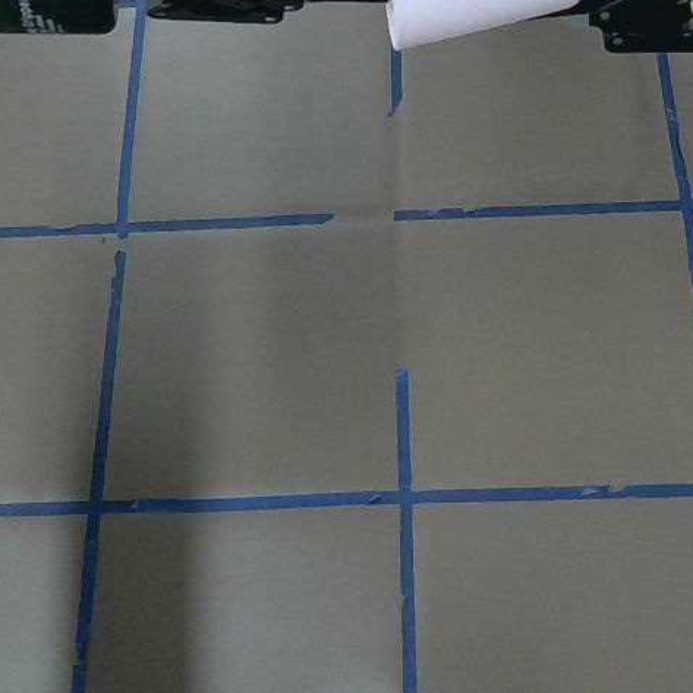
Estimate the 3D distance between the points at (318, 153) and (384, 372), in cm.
21.0
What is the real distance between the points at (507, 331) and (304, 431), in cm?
18.3
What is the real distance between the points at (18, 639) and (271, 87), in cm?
50.4
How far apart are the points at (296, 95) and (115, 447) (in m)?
0.350
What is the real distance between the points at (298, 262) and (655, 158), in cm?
32.5
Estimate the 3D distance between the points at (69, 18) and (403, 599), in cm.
53.9
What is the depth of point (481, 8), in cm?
42.3
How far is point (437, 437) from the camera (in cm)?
80.3
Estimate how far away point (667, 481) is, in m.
0.779
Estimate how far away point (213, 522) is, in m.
0.784
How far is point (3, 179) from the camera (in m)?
0.923
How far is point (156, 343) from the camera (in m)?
0.848
